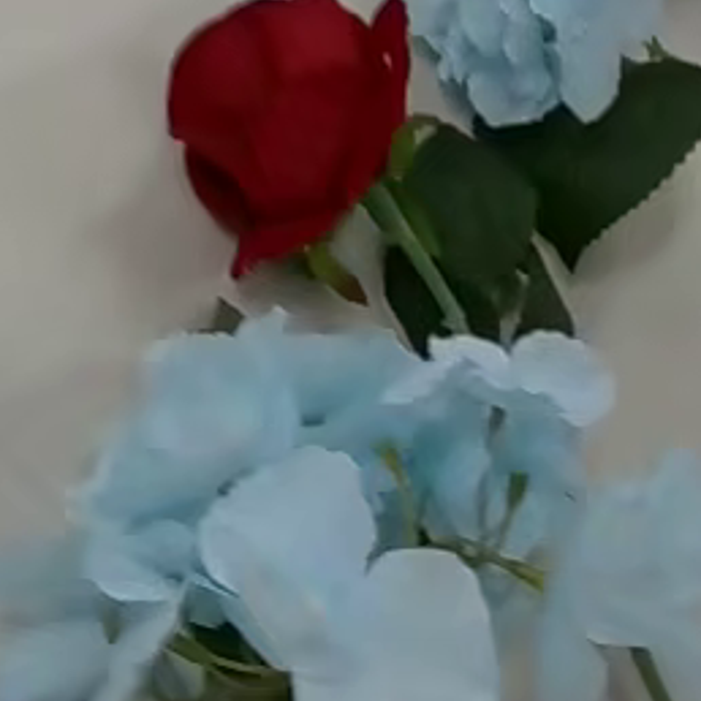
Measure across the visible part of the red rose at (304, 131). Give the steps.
Actual size ≈ 6.7 cm
Edges: (169, 131), (400, 131)
Size in pixels = 400 - 169 = 231 px
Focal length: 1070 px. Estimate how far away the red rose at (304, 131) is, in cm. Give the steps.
Depth = focal length * actual size / size in pixels = 1070 * 6.7 / 231 = 31.0 cm
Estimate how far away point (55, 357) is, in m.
0.28
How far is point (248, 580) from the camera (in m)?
0.19
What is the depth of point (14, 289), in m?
0.29
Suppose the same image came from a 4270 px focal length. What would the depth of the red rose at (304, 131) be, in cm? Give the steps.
Depth = focal length * actual size / size in pixels = 4270 * 6.7 / 231 = 123.8 cm
